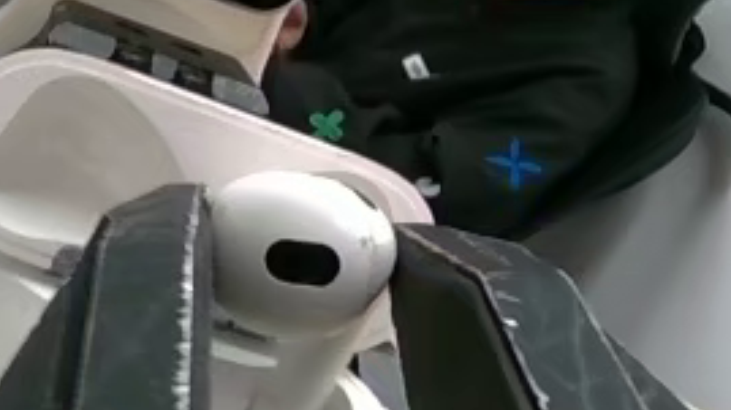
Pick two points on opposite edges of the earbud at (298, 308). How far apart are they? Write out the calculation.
Actual span ≈ 1.5 cm
Edges: (230, 314), (377, 303)
Span in pixels = √((377 − 230)² + (314 − 303)²) = 147 px
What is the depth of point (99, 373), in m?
0.067
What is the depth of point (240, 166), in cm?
12.7
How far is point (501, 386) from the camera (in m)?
0.071
